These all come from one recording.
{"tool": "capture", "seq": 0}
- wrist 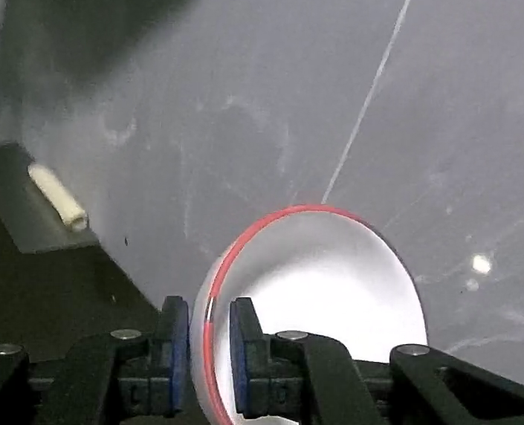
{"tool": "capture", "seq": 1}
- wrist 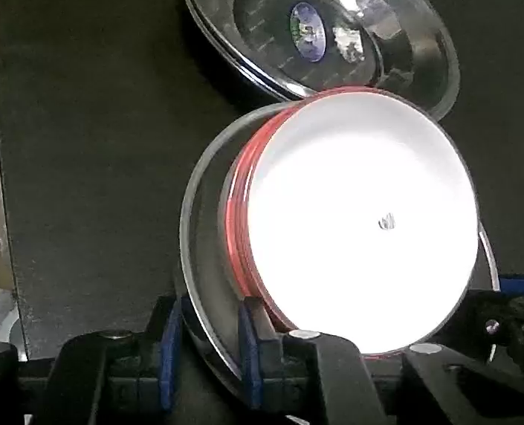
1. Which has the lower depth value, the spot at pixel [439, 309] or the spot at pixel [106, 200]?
spot at pixel [439, 309]
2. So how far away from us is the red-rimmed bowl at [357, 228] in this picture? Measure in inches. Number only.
7
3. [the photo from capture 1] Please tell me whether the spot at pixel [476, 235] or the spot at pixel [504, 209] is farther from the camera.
spot at pixel [504, 209]
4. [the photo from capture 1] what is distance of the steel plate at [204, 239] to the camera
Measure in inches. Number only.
7
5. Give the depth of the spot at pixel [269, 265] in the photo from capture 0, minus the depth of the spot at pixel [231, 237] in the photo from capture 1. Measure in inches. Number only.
1
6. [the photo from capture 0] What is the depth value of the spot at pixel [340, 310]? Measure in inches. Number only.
8
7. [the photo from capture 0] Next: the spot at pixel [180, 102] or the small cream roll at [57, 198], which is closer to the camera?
spot at pixel [180, 102]
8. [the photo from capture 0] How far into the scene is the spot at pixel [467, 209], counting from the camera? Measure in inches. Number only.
11
